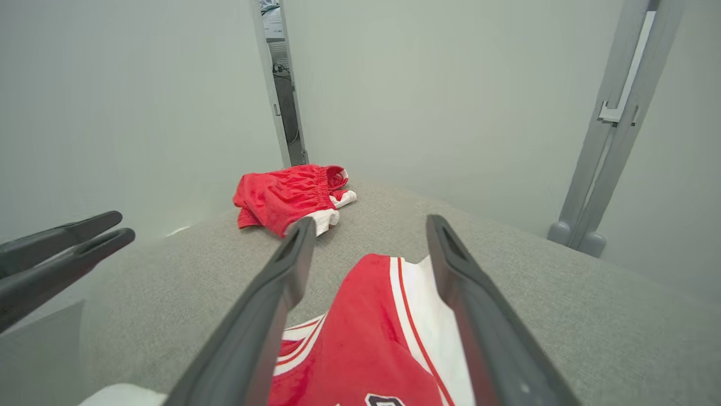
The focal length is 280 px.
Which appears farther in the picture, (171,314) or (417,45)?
(417,45)

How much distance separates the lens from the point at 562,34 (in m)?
0.491

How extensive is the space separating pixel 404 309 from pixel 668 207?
1.821 feet

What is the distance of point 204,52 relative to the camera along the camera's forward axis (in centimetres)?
71.0

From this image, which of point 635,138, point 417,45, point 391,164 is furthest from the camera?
point 391,164

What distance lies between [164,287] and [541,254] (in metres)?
0.470

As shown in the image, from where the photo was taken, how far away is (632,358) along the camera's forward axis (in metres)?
0.221

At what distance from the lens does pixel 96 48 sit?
1.867 feet

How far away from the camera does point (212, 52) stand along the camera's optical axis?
0.722 m

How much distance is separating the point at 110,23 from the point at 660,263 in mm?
1228

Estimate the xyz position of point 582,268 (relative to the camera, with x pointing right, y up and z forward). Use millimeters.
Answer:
(269, -81, 328)

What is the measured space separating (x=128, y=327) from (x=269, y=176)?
0.261 meters

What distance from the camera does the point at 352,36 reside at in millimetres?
814

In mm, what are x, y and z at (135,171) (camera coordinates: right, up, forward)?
(-573, 77, 690)

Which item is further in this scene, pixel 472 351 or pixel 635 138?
pixel 635 138

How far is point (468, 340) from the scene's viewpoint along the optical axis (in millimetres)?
69

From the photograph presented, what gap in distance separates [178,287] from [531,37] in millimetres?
720

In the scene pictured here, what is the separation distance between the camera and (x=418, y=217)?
426mm

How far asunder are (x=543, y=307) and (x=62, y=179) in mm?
936

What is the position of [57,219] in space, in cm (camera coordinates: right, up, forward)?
(-70.9, -4.2, 61.3)

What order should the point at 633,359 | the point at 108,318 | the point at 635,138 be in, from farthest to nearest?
the point at 635,138 → the point at 108,318 → the point at 633,359

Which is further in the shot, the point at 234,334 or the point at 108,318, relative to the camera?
the point at 108,318

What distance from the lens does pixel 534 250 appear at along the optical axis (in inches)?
14.19
